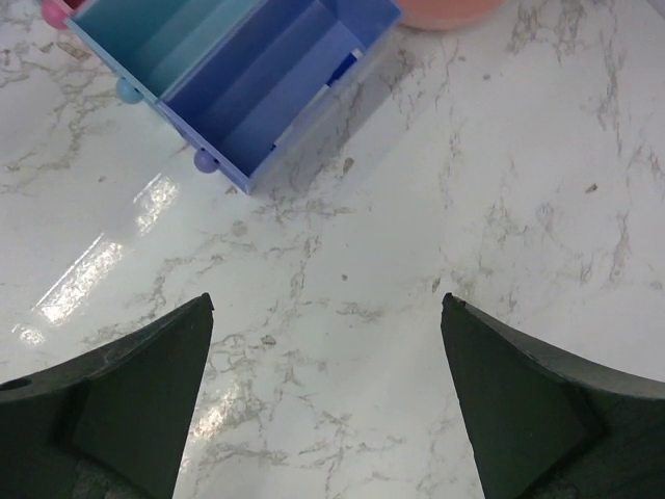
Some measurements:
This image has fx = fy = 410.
(1) distance the spot at (612, 229) and the spot at (36, 297)
In cm, please.
Solution: Around 50.2 cm
(2) Depth check: which is nearer the camera, the spot at (239, 408) or the spot at (447, 323)?
Solution: The spot at (447, 323)
(3) Tell me the distance between the camera and the spot at (249, 257). In cm, please.
Solution: Around 33.7 cm
(4) Tell me which of the spot at (133, 383) and the spot at (612, 229) is more distant from the lens.
Solution: The spot at (612, 229)
(5) I need the actual distance from the spot at (239, 408) to the spot at (447, 323), not the on-screen one. In cm, please.
Solution: Around 24.6 cm
